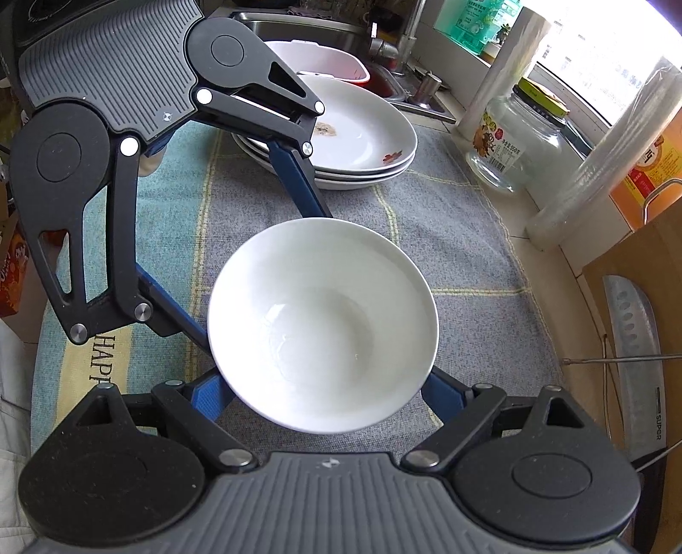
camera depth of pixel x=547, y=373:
9.3 inches.
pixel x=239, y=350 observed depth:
5.0 inches.
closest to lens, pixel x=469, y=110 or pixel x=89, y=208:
Pixel x=89, y=208.
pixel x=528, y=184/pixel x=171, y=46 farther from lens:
Pixel x=528, y=184.
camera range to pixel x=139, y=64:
3.3 inches.
